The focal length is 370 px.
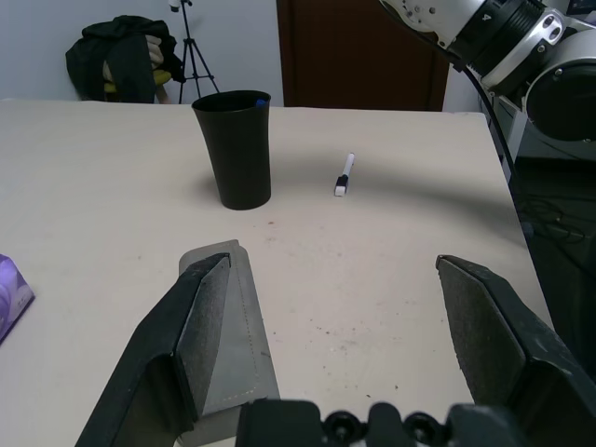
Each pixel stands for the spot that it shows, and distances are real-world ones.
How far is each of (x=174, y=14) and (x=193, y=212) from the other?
2.09 m

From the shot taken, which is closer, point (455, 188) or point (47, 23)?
point (455, 188)

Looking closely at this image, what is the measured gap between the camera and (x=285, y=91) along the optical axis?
7.021 ft

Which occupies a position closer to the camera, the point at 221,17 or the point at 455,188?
the point at 455,188

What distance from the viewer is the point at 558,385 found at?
0.216 feet

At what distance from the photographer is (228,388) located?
0.658ft

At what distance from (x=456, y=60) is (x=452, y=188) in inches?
6.25

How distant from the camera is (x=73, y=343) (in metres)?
0.27

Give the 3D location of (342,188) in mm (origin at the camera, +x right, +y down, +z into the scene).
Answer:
(51, -41, 424)

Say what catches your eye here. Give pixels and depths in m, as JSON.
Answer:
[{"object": "dark wooden door", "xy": [358, 51], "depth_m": 1.937}, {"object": "tripod", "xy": [193, 56], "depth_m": 2.140}]

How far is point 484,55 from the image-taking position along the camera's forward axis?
0.942 feet

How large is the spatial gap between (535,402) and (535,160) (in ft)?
7.55

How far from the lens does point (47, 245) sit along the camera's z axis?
37.8cm

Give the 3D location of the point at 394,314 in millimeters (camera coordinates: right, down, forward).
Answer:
(72, 68, 272)

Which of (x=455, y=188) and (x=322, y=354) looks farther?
(x=455, y=188)

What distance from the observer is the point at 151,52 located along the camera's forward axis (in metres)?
1.55

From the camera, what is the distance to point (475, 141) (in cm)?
53.2

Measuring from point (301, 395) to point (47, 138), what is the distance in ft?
2.30
